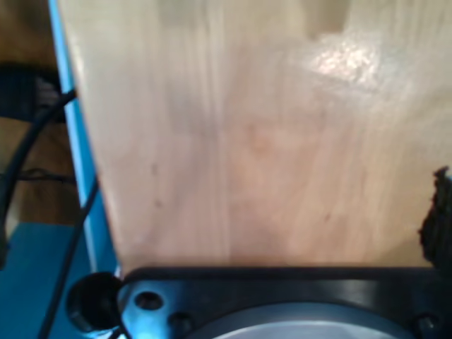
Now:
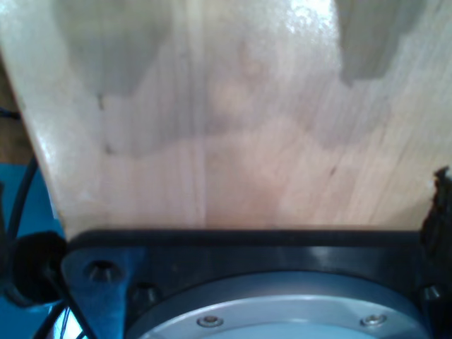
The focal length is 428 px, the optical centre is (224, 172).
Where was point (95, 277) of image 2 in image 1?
[143, 306]
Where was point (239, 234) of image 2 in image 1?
[258, 271]
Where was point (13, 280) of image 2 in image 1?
[80, 309]
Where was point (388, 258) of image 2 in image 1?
[382, 291]
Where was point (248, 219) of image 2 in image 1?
[264, 258]
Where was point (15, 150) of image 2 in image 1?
[58, 212]
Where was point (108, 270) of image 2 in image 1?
[153, 301]
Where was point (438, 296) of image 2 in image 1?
[432, 327]
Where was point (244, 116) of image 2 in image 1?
[256, 176]
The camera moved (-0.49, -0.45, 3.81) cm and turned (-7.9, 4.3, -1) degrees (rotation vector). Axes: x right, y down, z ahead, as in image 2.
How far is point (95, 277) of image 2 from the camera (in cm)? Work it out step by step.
Match in image 1: (143, 306)
Lens distortion: small
Corrected for the turn = (143, 306) rotated by (7.9, -4.3, 1) degrees = (111, 244)
Disparity in y = 244 - 277 = -33 px
Pixels from centre = 244 - 172 = 72 px
Depth = (focal length × move down - pixels from centre × move ahead) / disparity = (428 × (-0.45) - 72 × 3.81) / (-33) = (-192.6 - 274.32) / (-33) = -466.92 / (-33) = 14.1 cm
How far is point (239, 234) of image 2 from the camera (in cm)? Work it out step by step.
Match in image 1: (258, 271)
Lens distortion: small
Corrected for the turn = (258, 271) rotated by (7.9, -4.3, 1) degrees = (224, 210)
Disparity in y = 210 - 234 = -24 px
Pixels from centre = 210 - 172 = 38 px
Depth = (focal length × move down - pixels from centre × move ahead) / disparity = (428 × (-0.45) - 38 × 3.81) / (-24) = (-192.6 - 144.78) / (-24) = -337.38 / (-24) = 14.1 cm
